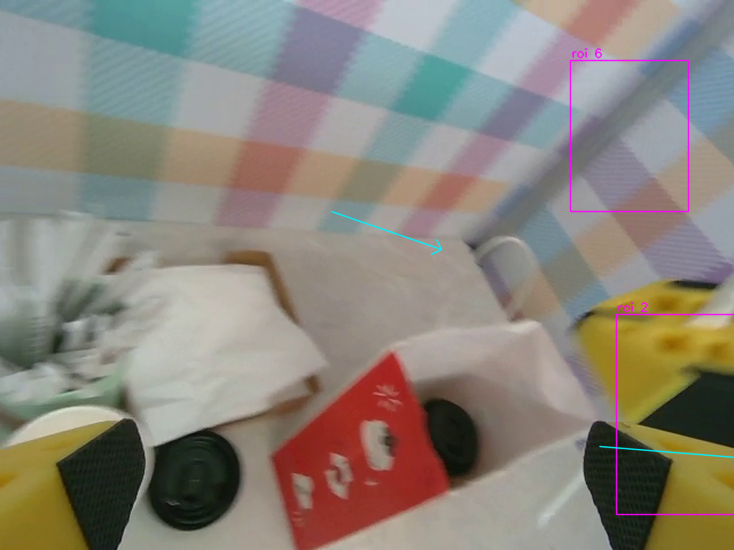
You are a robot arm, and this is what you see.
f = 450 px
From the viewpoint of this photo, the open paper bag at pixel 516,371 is 49.2 centimetres away.
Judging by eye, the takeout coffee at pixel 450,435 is 50.1 centimetres from the camera.
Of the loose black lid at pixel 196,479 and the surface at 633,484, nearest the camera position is the surface at 633,484.
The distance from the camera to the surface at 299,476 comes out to 46.2 centimetres.
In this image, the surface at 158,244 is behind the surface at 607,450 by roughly 52.5 centimetres.
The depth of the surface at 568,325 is 87.4 centimetres.
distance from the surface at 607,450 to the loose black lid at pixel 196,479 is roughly 45.7 centimetres
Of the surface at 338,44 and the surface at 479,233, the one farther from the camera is the surface at 479,233.
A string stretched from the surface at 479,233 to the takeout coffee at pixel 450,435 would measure 58.8 centimetres.
